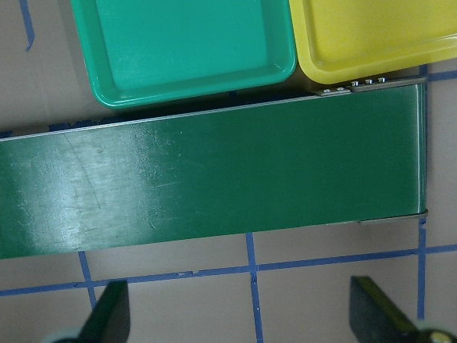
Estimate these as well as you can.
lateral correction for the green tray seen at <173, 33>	left
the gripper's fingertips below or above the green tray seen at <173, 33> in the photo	below
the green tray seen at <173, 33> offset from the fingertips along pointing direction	12.1 inches
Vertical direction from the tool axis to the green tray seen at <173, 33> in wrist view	up
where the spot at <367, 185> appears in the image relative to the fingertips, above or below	above
